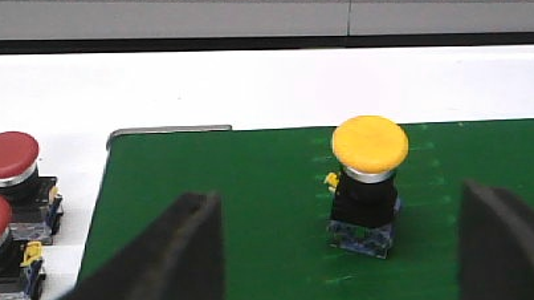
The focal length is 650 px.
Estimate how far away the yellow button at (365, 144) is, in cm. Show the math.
True size ≈ 3.8 cm
Opposite edges: (331, 144), (407, 144)
Size in the image = 407 − 331 = 76 px
Distance = focal length × true size ÷ size in the image = 650 × 3.8 ÷ 76 = 32.5 cm
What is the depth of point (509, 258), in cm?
9.6
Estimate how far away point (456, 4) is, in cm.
60.6
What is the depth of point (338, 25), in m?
0.61
